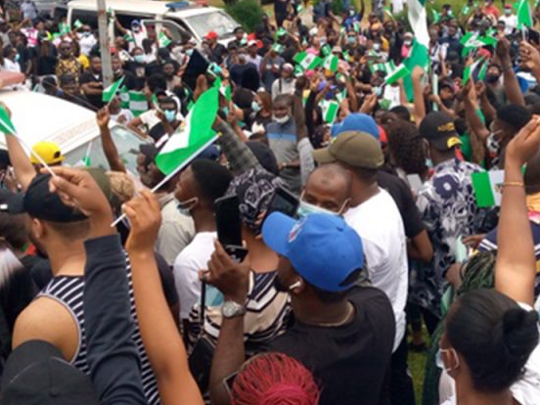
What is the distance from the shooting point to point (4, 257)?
11.7 feet

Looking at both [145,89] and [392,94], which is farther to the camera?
[145,89]

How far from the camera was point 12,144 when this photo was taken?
17.2 ft

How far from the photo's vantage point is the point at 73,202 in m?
2.71

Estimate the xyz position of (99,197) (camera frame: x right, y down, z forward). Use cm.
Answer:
(-51, -2, 271)

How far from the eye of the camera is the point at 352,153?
4.35 m

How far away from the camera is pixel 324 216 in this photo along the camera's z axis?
3003 mm

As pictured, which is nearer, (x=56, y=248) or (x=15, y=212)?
(x=56, y=248)

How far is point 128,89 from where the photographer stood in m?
13.2

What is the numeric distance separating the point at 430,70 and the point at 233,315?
7818 millimetres

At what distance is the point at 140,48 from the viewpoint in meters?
17.1

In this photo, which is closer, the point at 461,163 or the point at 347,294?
the point at 347,294

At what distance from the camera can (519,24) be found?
31.7 feet

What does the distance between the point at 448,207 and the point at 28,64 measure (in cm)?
1459

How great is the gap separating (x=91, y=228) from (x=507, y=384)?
1447 millimetres

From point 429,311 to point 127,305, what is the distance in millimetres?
3022

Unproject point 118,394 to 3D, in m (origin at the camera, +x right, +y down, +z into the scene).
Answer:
(-0.42, 0.53, 2.47)

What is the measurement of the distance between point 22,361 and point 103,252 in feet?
1.55

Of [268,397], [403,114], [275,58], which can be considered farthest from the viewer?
[275,58]

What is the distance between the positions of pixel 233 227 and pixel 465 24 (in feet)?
60.4

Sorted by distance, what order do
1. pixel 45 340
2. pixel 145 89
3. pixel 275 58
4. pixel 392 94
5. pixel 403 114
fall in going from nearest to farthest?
pixel 45 340
pixel 403 114
pixel 392 94
pixel 145 89
pixel 275 58

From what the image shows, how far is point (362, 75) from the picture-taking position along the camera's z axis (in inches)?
479

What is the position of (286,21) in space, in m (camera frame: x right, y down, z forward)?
(0.43, -4.66, 22.68)
